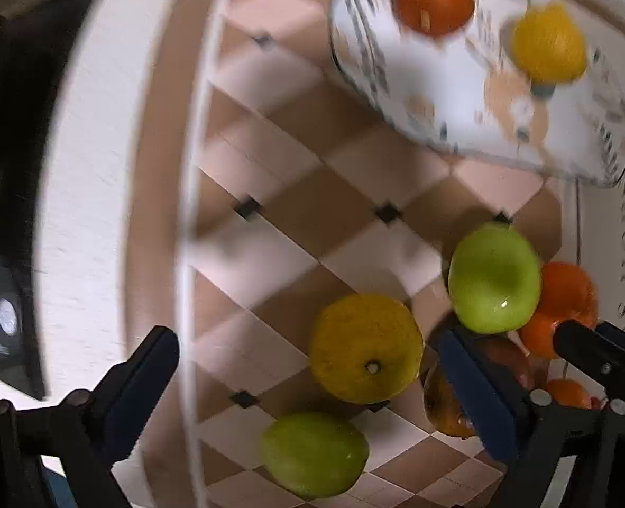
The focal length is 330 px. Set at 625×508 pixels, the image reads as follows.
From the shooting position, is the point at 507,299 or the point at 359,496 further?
the point at 359,496

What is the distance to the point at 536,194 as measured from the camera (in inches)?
7.64

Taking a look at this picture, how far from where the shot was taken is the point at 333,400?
192 millimetres

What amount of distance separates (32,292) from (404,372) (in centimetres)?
26.9

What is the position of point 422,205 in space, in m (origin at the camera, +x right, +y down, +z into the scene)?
(0.069, -0.029, 0.192)

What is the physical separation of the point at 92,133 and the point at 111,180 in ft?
0.15

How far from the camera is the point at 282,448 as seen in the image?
15.3 centimetres

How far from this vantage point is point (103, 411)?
0.206 ft

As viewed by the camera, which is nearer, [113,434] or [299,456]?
[113,434]

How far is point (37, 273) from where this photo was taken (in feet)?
0.61

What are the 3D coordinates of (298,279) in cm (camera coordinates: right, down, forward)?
(-0.8, 1.5, 19.0)

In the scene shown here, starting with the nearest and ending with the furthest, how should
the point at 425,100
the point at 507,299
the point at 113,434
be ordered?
the point at 113,434 < the point at 507,299 < the point at 425,100

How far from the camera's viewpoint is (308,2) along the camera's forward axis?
7.38 inches

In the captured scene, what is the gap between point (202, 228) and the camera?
18.8 cm

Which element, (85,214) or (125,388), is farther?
(85,214)

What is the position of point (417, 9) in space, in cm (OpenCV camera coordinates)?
(6.4, -14.5, 14.6)

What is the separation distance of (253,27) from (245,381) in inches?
9.45

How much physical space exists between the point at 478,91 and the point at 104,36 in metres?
0.30

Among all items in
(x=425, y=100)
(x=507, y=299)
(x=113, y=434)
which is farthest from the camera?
(x=425, y=100)

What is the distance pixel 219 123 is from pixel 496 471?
1.131 feet

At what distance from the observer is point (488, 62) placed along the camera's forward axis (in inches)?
7.25

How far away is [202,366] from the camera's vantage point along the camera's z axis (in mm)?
189

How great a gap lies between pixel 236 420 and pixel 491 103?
27.7 cm
